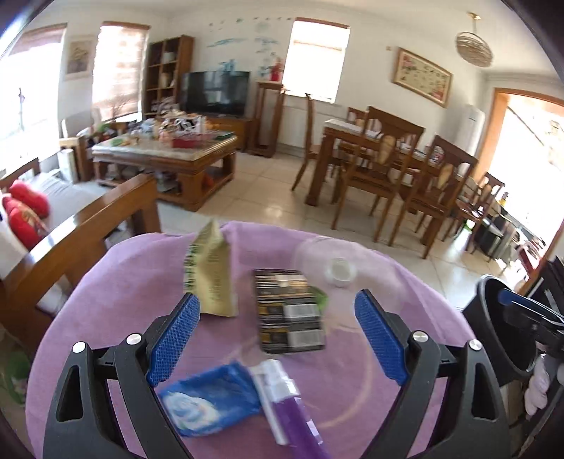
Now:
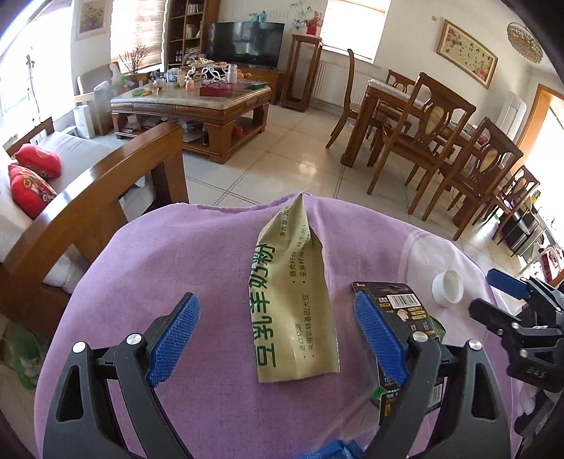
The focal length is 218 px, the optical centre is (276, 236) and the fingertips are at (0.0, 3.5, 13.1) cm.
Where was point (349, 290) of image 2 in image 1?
[251, 273]
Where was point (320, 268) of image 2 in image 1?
[228, 259]
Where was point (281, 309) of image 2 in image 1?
[201, 279]
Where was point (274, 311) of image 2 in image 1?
[197, 280]
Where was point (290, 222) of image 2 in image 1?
[208, 231]
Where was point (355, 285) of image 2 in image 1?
[256, 270]
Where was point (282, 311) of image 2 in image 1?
[202, 280]
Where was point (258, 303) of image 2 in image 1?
[189, 278]
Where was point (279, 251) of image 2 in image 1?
[201, 247]
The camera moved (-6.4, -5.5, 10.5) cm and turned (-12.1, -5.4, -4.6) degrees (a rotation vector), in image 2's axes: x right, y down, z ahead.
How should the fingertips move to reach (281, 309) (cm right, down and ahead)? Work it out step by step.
Match in image 1: (201, 279)
Lens distortion: small
Without the rotation = (201, 279) rotated by (12.1, 5.4, 4.6) degrees = (223, 227)
Parallax in y = 227 - 309 = -82 px
Pixels from centre = 227 - 236 = -9 px
Depth = (focal length * move down - pixels from centre * move ahead) / parallax = (218 * (-5.5) - (-9) * 10.5) / (-82) = (-1199 - (-94.5)) / (-82) = -1104.5 / (-82) = 13.5 cm
Right of the camera ≈ 0.3 cm
Down from the camera ≈ 4.7 cm
From the fingertips = (right, down, depth) - fingertips = (0.3, 4.7, 13.5) - (0.0, 3.5, 13.1) = (0.3, 1.2, 0.4) cm
Would the fingertips close on that exact spot? maybe
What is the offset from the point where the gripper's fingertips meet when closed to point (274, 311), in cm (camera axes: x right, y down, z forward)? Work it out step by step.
Match in image 1: (197, 280)
Lens distortion: small
Without the rotation = (197, 280) rotated by (12.1, 5.4, 4.6) degrees = (219, 227)
Parallax in y = 227 - 311 = -84 px
Pixels from centre = 227 - 236 = -9 px
Depth = (focal length * move down - pixels from centre * move ahead) / parallax = (218 * (-5.5) - (-9) * 10.5) / (-84) = (-1199 - (-94.5)) / (-84) = -1104.5 / (-84) = 13.1 cm
Right of the camera ≈ -0.2 cm
Down from the camera ≈ 4.7 cm
From the fingertips = (right, down, depth) - fingertips = (-0.2, 4.7, 13.1) - (0.0, 3.5, 13.1) = (-0.2, 1.2, 0.0) cm
Would the fingertips close on that exact spot? maybe
